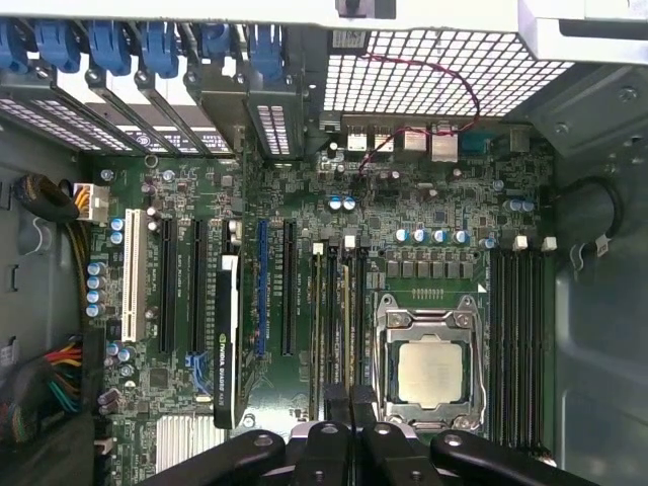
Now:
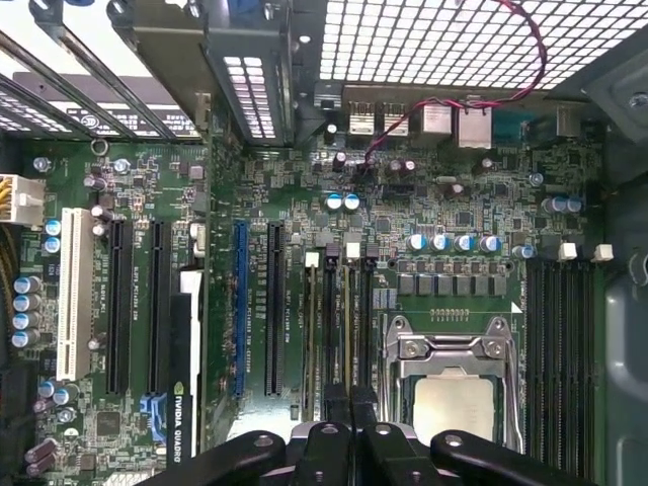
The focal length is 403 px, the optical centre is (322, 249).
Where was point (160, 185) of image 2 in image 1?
[198, 191]
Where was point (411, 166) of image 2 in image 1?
[396, 175]
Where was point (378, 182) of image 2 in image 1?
[370, 188]
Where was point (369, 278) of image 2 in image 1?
[363, 264]
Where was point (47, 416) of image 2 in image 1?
[111, 371]
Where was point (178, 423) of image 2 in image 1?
[222, 363]
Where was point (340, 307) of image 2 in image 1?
[340, 287]
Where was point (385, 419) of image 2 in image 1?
[376, 375]
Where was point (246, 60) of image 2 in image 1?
[272, 107]
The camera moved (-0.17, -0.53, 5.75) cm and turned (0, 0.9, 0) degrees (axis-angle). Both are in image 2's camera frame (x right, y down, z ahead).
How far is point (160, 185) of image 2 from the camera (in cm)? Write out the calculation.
Same point in image 1: (198, 191)
Lens distortion: small
With the camera's turn undone = (198, 191) rotated by (0, -0.9, 0) degrees = (191, 191)
Shift in x = 191 - 160 = 31 px
Pixels from centre = 191 - 322 = -131 px
Depth = (focal length * move right - pixels from centre * move ahead) / shift = (403 * (-0.17) - (-131) * 5.75) / 31 = (-68.51 - (-753.25)) / 31 = 684.74 / 31 = 22.1 cm
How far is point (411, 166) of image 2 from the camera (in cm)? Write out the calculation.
Same point in image 1: (396, 175)
Lens distortion: small
With the camera's turn undone = (396, 175) rotated by (0, -0.9, 0) degrees = (389, 175)
Shift in x = 389 - 411 = -22 px
Pixels from centre = 389 - 322 = 67 px
Depth = (focal length * move right - pixels from centre * move ahead) / shift = (403 * (-0.17) - 67 * 5.75) / (-22) = (-68.51 - 385.25) / (-22) = -453.76 / (-22) = 20.6 cm
